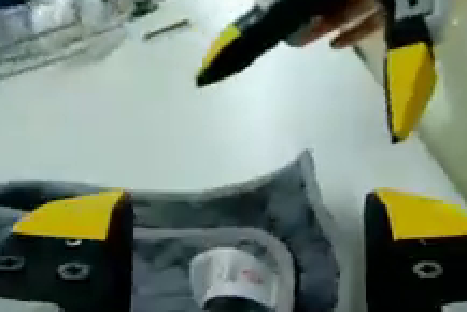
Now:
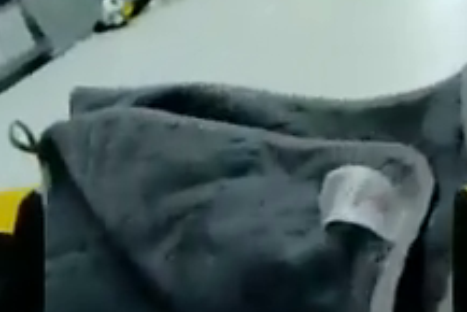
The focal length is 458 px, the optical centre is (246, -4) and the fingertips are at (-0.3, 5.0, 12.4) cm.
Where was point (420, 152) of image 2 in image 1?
[270, 233]
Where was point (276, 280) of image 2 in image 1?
out of view
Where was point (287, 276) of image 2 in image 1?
out of view
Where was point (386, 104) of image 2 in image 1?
[228, 194]
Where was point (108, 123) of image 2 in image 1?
out of view
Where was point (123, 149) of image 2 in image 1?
out of view
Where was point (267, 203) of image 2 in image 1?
[137, 289]
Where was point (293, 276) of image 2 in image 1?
out of view
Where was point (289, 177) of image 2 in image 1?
[149, 265]
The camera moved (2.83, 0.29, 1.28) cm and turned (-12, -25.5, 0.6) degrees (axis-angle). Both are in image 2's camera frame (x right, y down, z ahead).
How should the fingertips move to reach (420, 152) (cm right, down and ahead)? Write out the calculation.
Match in image 1: (270, 233)
Lens distortion: too large to triangulate
Depth by eye ≈ 20.5 cm
Right of the camera ≈ 8.6 cm
Down from the camera ≈ 7.7 cm
Offset = (right, down, depth) - fingertips = (8.6, 7.7, 20.5) - (-0.3, 5.0, 12.4) = (8.9, 2.7, 8.1) cm
Between the fingers? no
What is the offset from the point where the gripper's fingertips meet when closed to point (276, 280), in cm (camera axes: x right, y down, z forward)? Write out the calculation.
Match in image 1: out of view, so can't triangulate
Depth by eye ≈ 14.2 cm
Right of the camera ≈ 1.1 cm
Down from the camera ≈ 10.3 cm
Offset = (right, down, depth) - fingertips = (1.1, 10.3, 14.2) - (-0.3, 5.0, 12.4) = (1.4, 5.3, 1.8) cm
Between the fingers? no
